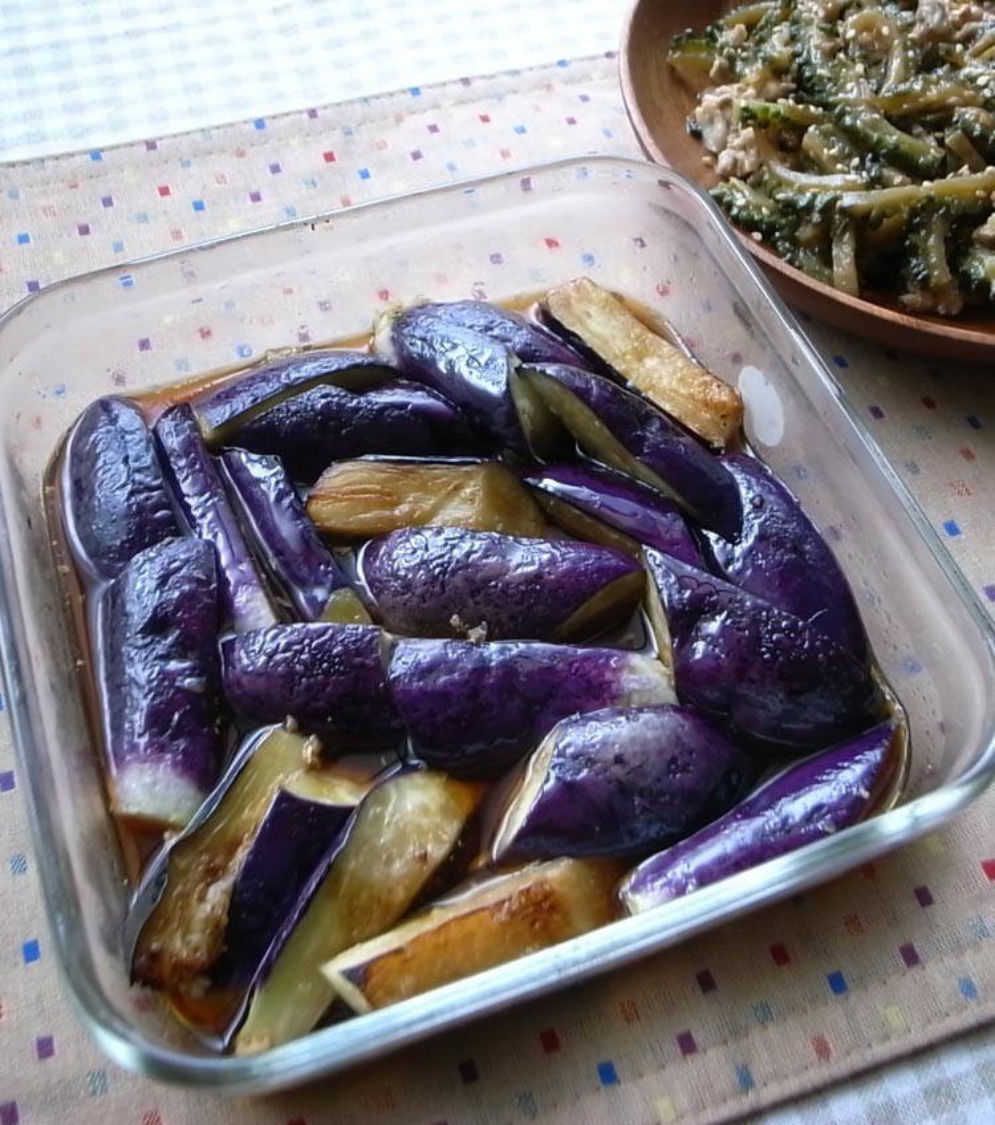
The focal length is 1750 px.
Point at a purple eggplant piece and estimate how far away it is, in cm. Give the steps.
Location: (162, 682)
Edges: (157, 825), (165, 541)
Apparent span = sqrt((165 - 157)^2 + (825 - 541)^2) = 284 px
True span: about 5.9 cm
Depth = focal length * true span / apparent span = 1750 * 5.9 / 284 = 36.4 cm
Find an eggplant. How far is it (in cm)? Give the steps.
Location: (476, 930)
Edges: (333, 986), (617, 874)
Apparent span = sqrt((617 - 333)^2 + (986 - 874)^2) = 305 px
True span: about 5.9 cm
Depth = focal length * true span / apparent span = 1750 * 5.9 / 305 = 33.9 cm
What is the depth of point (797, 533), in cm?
39.7
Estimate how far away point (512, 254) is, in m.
0.47
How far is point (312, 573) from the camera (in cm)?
38.9
